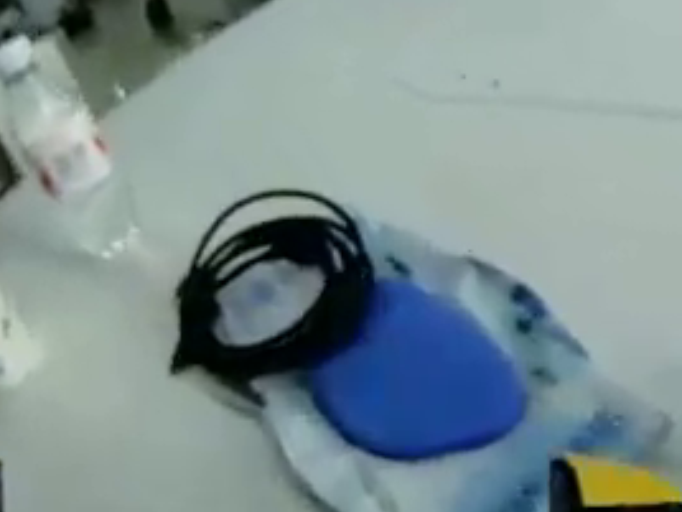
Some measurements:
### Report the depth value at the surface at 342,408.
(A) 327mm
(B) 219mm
B

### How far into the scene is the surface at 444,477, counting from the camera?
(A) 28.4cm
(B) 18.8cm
B

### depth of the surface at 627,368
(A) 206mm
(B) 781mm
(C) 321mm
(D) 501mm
A

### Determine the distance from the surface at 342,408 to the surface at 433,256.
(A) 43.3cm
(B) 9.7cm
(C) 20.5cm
B

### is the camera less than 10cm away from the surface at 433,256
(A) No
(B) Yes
A

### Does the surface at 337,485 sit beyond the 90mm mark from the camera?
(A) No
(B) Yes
B

